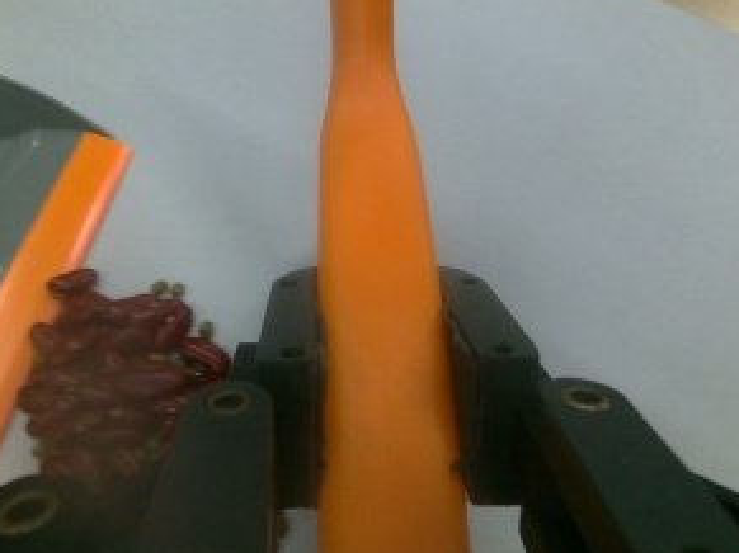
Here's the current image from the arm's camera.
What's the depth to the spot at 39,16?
approx. 23.0 cm
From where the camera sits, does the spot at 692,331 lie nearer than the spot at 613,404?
no
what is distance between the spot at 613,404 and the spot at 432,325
approx. 3.1 cm
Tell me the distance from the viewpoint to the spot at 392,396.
approx. 8.5 cm
